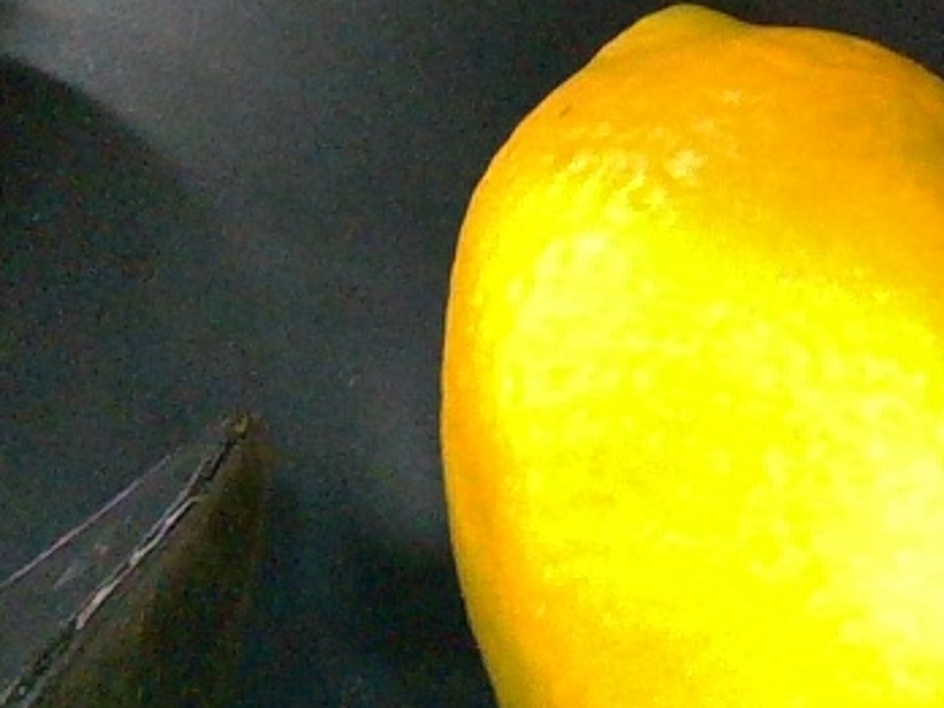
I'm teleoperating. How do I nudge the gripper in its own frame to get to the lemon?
right: 6 millimeters, up: 15 millimeters, back: 14 millimeters

